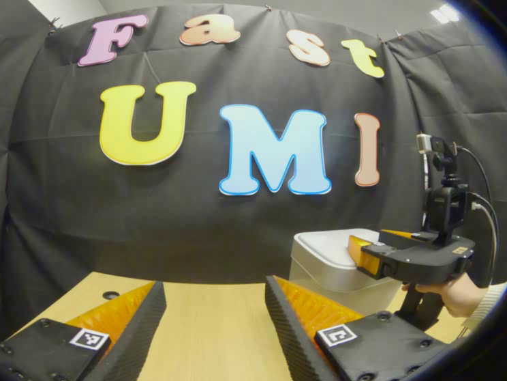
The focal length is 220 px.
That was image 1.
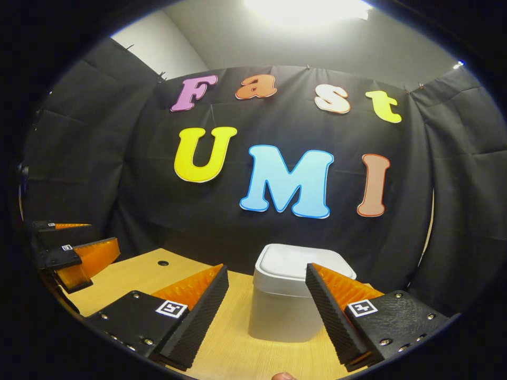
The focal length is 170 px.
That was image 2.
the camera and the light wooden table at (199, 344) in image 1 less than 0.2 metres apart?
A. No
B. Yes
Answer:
A
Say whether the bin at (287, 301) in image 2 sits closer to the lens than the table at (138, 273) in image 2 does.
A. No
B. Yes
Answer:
B
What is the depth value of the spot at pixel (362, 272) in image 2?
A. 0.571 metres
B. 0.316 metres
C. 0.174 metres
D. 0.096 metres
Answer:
A
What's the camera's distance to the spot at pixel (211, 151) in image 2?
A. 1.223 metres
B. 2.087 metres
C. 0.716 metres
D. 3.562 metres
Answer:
C
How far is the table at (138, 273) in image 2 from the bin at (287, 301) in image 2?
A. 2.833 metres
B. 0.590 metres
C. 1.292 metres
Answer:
B
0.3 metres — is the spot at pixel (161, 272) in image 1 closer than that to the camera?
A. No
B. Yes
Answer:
A
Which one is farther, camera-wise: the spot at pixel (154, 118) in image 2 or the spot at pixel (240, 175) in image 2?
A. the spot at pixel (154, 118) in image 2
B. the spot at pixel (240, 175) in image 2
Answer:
A
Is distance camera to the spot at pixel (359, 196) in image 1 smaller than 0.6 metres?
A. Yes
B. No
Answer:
B
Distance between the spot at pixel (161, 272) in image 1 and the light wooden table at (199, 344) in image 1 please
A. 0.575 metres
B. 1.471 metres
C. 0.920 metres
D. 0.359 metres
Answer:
D
